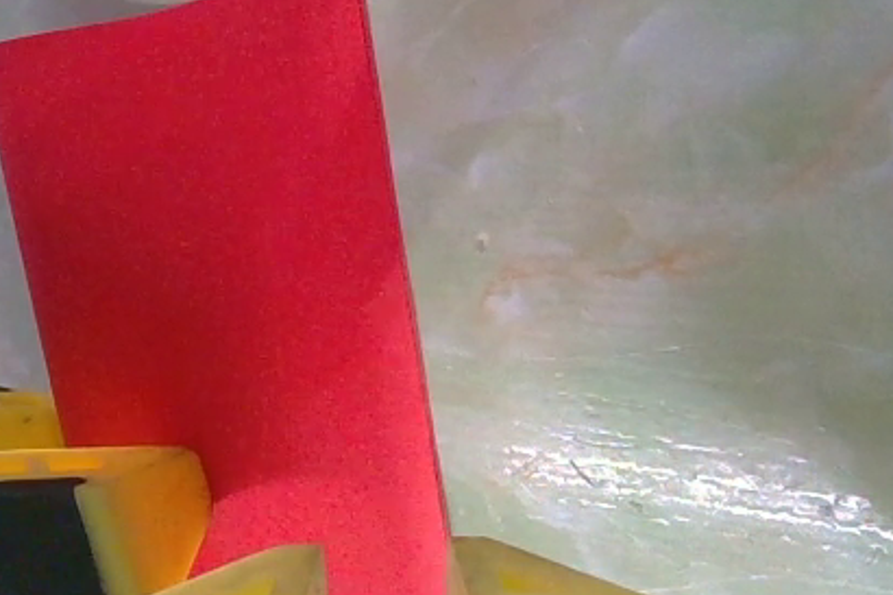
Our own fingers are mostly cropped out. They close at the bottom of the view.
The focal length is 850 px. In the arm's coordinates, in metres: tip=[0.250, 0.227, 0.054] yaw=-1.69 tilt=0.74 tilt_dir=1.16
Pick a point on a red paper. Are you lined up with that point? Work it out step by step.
Red paper: at (197, 149)
Going straight down, the gripper lands at: (572, 444)
Gap right in the image ≈ -0.074 m
Gap up in the image ≈ 0.039 m
Image right, in the arm's axes = (cos(yaw), sin(yaw)) = (cos(-1.69), sin(-1.69)) = (-0.119, -0.993)
Image up, in the arm's axes = (-sin(yaw), cos(yaw)) = (0.993, -0.119)
Move = gap right × image right + gap up × image up = -0.074 × (-0.119, -0.993) + 0.039 × (0.993, -0.119) = (0.048, 0.069) m
New position = tip + move = (0.250, 0.227) + (0.048, 0.069) = (0.298, 0.296) m
Length of the move = √(0.048² + 0.069²) = 0.084 m
Lined up (within 0.02 m)? 0.084 ≥ 0.02, so no
